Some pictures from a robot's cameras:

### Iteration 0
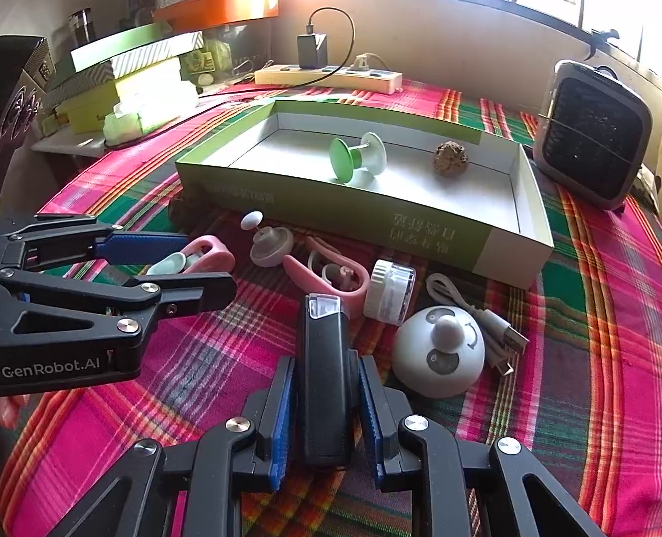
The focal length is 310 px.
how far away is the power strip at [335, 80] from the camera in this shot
Somewhere near 42.8cm.
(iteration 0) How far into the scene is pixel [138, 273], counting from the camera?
Maybe 17.0cm.

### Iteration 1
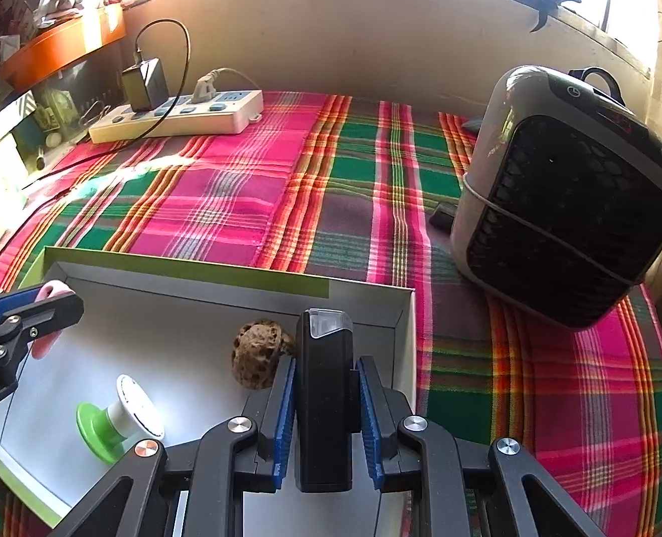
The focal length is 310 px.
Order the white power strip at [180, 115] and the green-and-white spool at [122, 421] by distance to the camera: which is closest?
Going with the green-and-white spool.
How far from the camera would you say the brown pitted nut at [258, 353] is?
12.0cm, roughly.
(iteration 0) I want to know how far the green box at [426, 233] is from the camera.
Close to 15.6cm.
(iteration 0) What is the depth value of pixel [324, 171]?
The camera is 23.5cm from pixel [324, 171].

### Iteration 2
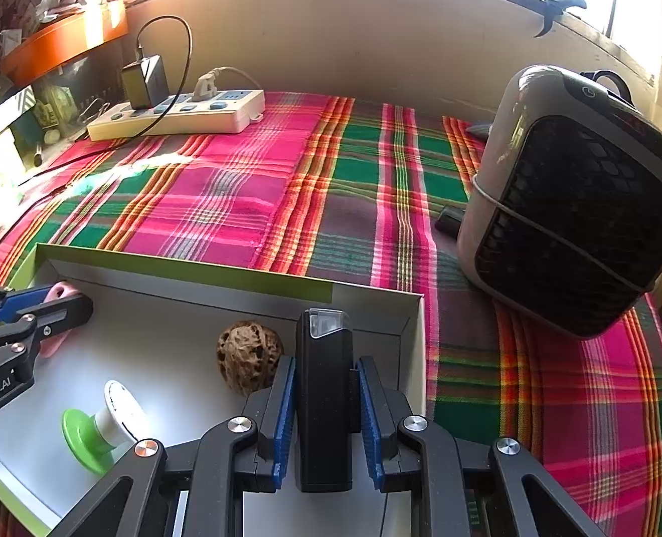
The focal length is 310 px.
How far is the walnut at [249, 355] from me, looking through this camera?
Around 11.2cm.
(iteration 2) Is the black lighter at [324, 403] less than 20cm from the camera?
Yes

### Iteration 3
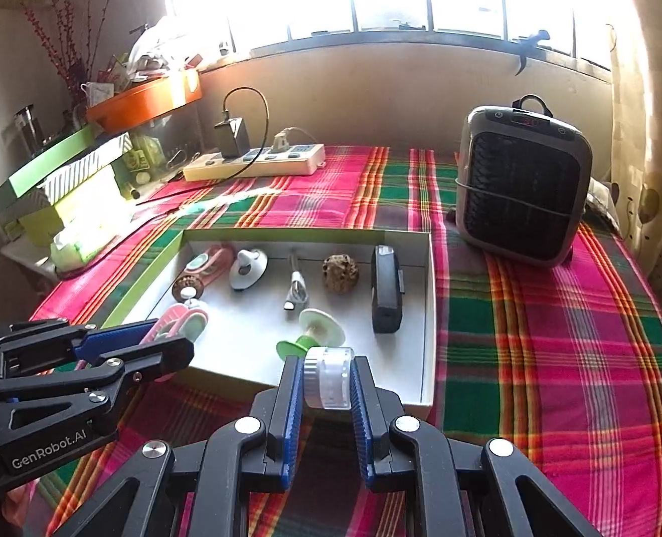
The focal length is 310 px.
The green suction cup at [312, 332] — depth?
Roughly 18.6cm.
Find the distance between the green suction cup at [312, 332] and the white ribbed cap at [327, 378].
I get 7.3cm.
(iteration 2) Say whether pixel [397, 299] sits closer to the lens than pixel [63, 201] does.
Yes
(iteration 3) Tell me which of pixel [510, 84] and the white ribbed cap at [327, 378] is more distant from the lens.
Pixel [510, 84] is deeper.
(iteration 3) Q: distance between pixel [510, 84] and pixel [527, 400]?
Looks like 51.9cm.
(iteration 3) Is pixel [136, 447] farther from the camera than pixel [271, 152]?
No
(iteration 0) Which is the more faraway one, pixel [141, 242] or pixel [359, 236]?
Pixel [359, 236] sits farther back.
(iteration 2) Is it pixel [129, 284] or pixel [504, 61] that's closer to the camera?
Pixel [129, 284] is in front.
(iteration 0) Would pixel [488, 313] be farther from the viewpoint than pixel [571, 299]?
No
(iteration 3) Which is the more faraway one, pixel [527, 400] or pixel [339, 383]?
Farther: pixel [527, 400]
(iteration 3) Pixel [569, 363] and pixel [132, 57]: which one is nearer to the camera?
Should be pixel [569, 363].
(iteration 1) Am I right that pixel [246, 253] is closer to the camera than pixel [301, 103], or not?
Yes
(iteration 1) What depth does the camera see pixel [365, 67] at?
I'd say 38.0cm.
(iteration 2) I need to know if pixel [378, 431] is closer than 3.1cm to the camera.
No
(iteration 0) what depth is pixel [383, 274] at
Close to 12.9cm.
